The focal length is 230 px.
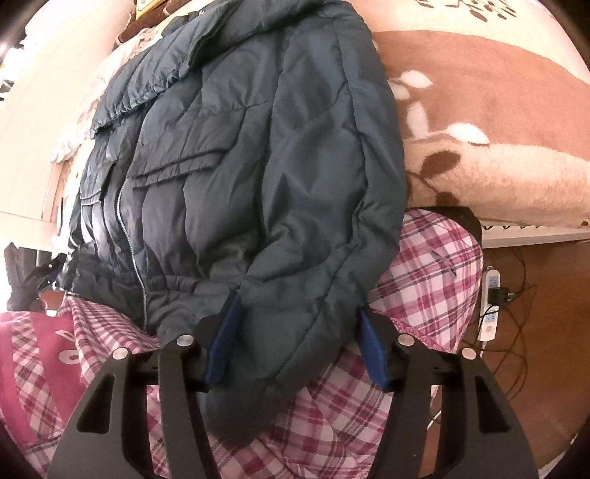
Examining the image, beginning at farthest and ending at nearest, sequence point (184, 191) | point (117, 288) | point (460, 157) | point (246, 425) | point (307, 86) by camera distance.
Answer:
point (117, 288) > point (184, 191) > point (307, 86) > point (460, 157) > point (246, 425)

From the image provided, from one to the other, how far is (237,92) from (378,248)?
170 mm

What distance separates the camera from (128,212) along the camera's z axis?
20.9 centimetres

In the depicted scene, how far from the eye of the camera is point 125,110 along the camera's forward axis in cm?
24.2

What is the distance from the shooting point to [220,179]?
159mm

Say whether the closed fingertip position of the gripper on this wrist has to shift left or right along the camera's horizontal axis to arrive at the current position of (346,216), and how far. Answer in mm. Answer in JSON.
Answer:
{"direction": "right", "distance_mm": 29}

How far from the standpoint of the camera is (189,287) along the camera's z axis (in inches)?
8.10

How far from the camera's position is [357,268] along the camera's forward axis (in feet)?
0.362

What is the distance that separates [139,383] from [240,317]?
6.2cm

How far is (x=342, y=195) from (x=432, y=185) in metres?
0.064

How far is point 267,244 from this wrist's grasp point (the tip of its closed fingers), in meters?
0.049

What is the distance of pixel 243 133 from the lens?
6.04 inches

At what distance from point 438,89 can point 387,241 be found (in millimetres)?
135

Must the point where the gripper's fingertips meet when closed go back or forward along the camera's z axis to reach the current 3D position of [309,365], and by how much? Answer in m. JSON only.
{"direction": "back", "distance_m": 0.036}

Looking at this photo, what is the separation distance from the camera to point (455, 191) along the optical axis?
4.71 inches

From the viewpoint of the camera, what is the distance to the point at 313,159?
0.438 ft

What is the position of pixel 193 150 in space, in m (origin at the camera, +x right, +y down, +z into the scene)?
(-0.081, -0.075, 0.164)

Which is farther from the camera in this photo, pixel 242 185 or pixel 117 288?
pixel 117 288

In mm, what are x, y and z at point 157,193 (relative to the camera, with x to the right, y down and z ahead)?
(-127, -46, 184)

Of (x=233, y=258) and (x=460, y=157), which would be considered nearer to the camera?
(x=460, y=157)

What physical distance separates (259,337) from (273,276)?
0.138 ft

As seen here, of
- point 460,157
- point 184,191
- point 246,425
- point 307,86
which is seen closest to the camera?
point 246,425

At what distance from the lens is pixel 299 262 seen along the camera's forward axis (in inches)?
5.28

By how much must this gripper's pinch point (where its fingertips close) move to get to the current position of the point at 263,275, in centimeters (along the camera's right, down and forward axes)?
(-1.9, -1.7, 0.9)

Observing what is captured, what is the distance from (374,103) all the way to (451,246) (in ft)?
0.344

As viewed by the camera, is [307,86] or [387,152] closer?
[387,152]

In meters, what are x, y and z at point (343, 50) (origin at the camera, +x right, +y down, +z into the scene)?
(0.040, -0.151, 0.128)
